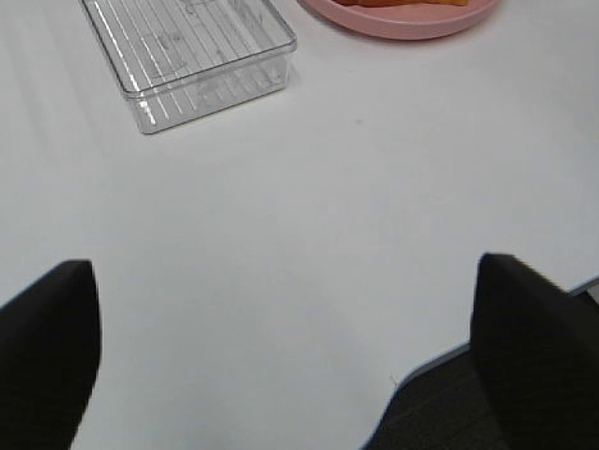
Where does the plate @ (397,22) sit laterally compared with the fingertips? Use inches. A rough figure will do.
4in to the right
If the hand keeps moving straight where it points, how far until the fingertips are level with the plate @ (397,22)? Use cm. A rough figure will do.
41cm
